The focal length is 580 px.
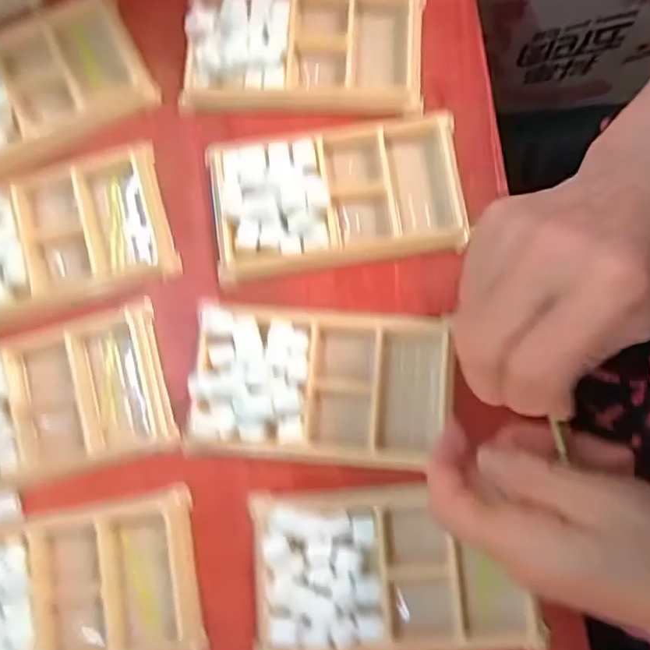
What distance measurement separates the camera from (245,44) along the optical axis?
13.11 inches

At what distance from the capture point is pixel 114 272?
32.2 cm

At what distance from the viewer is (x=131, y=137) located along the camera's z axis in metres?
0.34

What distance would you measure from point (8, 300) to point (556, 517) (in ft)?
0.95

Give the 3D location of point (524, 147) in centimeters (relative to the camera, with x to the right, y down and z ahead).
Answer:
(17.3, -15.2, 49.5)

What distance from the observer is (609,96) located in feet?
3.35

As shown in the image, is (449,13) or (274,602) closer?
(274,602)

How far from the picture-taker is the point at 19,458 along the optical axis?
0.975 ft

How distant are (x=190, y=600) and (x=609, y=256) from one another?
0.24 metres

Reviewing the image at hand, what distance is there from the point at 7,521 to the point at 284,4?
1.037 ft

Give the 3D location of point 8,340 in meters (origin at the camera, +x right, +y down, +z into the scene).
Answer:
(-0.167, 0.009, 0.317)

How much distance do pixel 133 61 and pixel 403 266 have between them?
7.65 inches

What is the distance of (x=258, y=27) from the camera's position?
338 mm

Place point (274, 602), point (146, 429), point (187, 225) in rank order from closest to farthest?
point (274, 602)
point (146, 429)
point (187, 225)

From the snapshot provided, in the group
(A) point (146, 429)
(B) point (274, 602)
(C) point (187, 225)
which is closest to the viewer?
(B) point (274, 602)

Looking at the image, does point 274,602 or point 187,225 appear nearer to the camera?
point 274,602

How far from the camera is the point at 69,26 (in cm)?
34.8

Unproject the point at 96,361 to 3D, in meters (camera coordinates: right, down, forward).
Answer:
(-0.119, 0.020, 0.310)

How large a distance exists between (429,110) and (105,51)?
7.35 inches

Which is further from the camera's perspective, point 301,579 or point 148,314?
point 148,314

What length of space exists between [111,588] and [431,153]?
28.0 centimetres

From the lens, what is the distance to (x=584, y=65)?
0.92 meters

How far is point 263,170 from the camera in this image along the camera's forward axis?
31.9 cm
